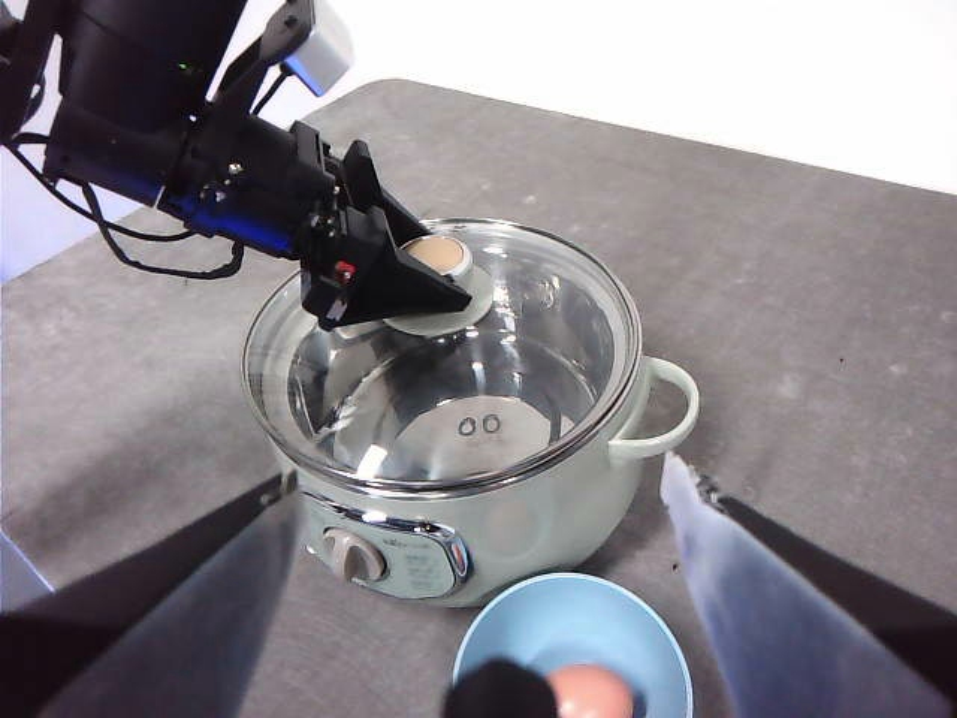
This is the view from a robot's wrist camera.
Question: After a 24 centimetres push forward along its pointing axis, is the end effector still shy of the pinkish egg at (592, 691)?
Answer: no

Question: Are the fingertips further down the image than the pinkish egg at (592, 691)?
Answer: no

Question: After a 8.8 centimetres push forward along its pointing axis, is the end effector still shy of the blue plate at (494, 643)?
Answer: yes

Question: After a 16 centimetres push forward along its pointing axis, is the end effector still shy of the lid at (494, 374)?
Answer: yes

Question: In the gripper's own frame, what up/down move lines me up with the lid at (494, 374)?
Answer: 12.6 centimetres down

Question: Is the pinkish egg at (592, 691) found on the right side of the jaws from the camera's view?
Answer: yes

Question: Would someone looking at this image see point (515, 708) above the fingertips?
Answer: no

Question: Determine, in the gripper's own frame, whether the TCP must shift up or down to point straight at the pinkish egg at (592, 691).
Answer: down

